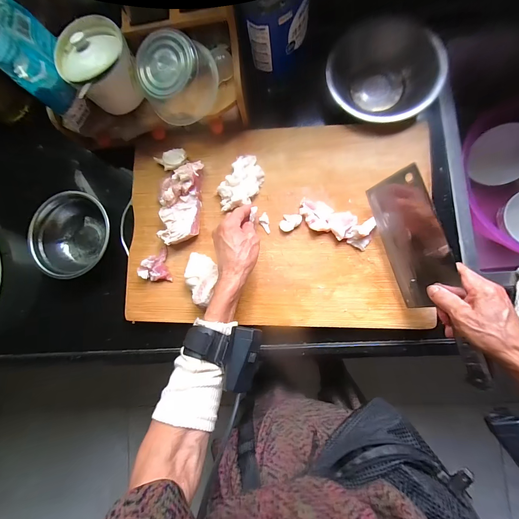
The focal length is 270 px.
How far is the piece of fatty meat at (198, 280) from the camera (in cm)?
42.5
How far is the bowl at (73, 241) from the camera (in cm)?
48.1
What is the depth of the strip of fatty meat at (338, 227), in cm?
41.9
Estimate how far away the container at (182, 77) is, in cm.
38.7
